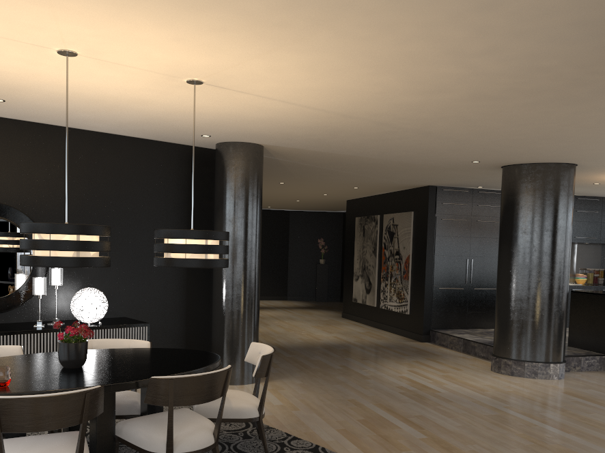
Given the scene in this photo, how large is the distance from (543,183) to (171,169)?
457 centimetres

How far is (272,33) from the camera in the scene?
11.2 feet

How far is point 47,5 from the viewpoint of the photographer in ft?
10.2

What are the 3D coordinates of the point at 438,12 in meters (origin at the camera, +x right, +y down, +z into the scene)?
(0.66, -1.03, 3.07)

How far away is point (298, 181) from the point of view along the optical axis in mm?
10597

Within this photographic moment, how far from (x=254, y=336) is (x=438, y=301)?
4.73 metres

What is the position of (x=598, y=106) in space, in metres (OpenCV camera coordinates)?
(2.28, -0.92, 4.80)

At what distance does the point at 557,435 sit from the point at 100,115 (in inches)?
197

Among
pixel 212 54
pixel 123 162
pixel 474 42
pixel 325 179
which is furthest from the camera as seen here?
pixel 325 179

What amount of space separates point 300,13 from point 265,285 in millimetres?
15236

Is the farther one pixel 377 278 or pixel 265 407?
pixel 377 278

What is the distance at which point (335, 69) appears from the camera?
4.05 metres

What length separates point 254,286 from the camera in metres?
6.84

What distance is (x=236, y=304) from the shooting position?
22.1ft

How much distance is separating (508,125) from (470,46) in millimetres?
2274

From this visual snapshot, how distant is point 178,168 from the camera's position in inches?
276

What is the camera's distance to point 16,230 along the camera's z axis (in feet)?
19.1

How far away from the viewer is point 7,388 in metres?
3.16

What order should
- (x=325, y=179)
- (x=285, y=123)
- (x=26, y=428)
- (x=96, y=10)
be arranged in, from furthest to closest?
(x=325, y=179)
(x=285, y=123)
(x=96, y=10)
(x=26, y=428)

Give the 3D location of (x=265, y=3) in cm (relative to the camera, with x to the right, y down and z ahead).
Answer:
(-18, -106, 301)

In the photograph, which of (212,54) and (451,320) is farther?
(451,320)

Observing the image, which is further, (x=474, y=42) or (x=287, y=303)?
(x=287, y=303)

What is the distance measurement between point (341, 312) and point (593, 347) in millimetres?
7412
